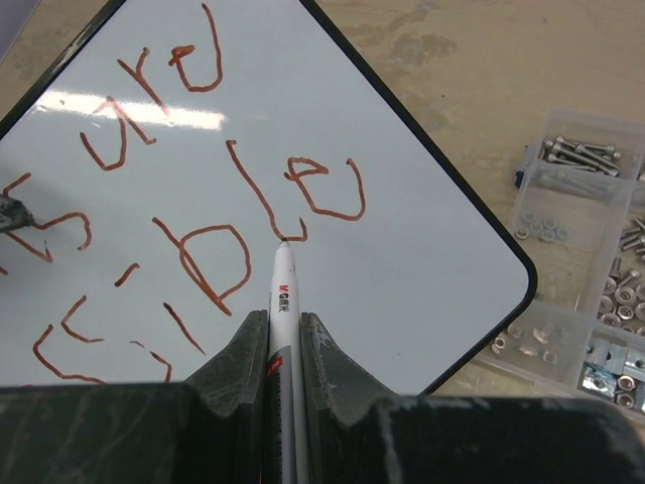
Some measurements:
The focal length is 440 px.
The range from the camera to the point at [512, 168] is 376 millimeters.
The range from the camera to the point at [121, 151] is 229 millimeters.
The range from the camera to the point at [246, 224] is 250 millimeters.
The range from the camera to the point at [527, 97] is 394 millimeters.
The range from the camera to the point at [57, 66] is 215 millimeters.
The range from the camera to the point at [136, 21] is 217 millimeters.
